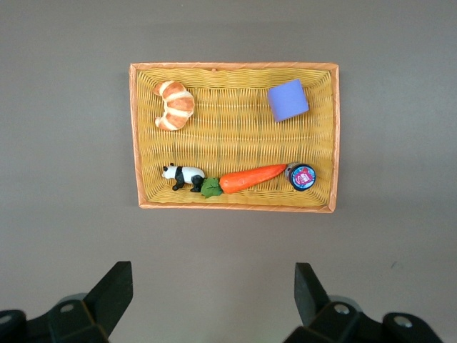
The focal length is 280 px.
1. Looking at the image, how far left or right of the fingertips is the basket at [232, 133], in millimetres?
Close to 13 mm to the right.
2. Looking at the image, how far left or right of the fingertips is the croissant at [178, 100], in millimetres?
Close to 90 mm to the left.
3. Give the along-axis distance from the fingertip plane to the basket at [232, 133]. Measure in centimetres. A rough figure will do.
Estimated 43 cm.
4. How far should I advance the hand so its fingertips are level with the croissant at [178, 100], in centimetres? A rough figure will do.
38 cm more.
